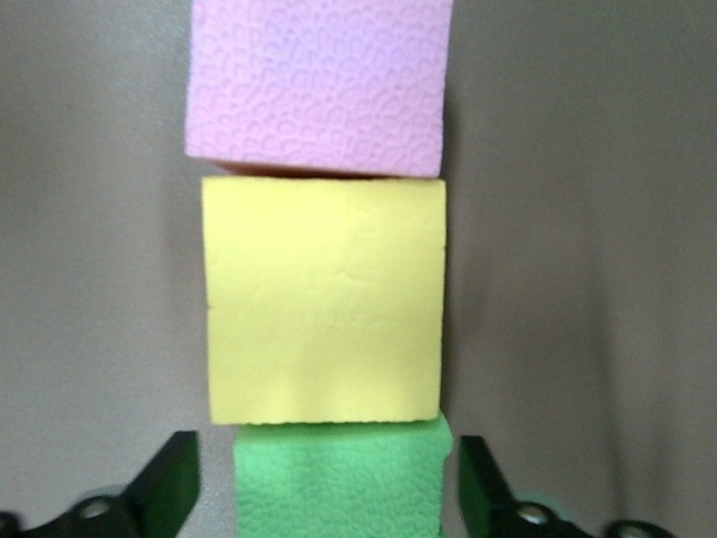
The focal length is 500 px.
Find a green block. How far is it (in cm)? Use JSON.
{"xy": [338, 505], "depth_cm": 12.9}
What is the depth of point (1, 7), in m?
0.16
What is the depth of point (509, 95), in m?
0.18
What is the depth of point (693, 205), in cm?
18.7
